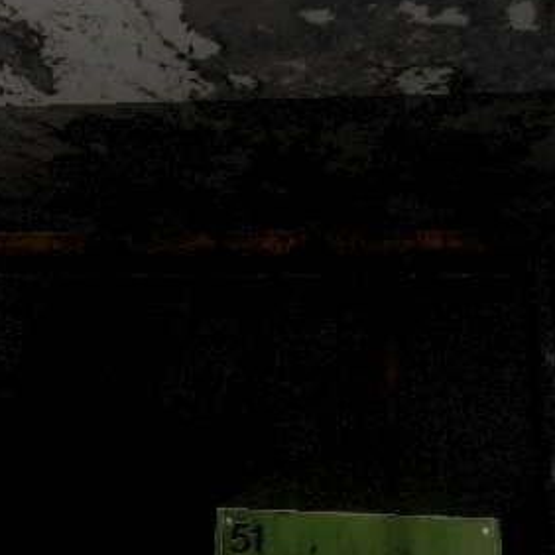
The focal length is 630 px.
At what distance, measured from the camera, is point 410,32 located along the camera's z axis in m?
5.32

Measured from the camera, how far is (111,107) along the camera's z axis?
7006mm

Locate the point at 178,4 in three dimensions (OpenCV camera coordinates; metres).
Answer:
(-0.82, -2.28, 5.09)

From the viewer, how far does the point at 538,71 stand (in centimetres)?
586

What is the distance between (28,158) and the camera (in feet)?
28.3

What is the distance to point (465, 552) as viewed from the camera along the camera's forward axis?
4.52m

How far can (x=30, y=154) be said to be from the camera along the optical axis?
849 centimetres

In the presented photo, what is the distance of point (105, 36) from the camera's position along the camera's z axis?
18.4ft

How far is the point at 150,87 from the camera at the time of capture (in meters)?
6.52

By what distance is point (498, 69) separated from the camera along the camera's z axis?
5859 mm

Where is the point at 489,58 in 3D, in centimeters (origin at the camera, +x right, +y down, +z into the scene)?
(199, -208, 566)
